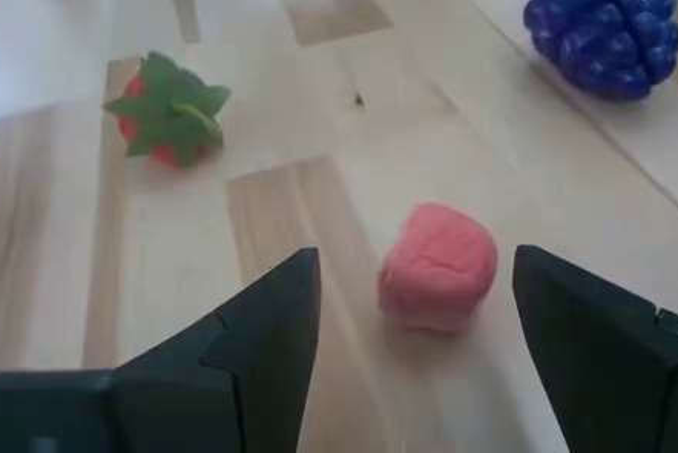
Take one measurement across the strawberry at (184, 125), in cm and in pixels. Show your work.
Physical size ≈ 3.5 cm
Edge pixels: (123, 95), (221, 143)
Size in pixels = √((221 − 123)² + (143 − 95)²) = 109 px
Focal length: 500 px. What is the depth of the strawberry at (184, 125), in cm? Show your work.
Distance from the camera = focal length × physical size ÷ size in pixels = 500 × 3.5 ÷ 109 = 16.1 cm
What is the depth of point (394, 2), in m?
0.257
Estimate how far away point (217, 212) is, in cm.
16.3
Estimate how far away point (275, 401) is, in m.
0.072
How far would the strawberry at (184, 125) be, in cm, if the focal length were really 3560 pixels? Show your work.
Distance from the camera = focal length × physical size ÷ size in pixels = 3560 × 3.5 ÷ 109 = 114.3 cm
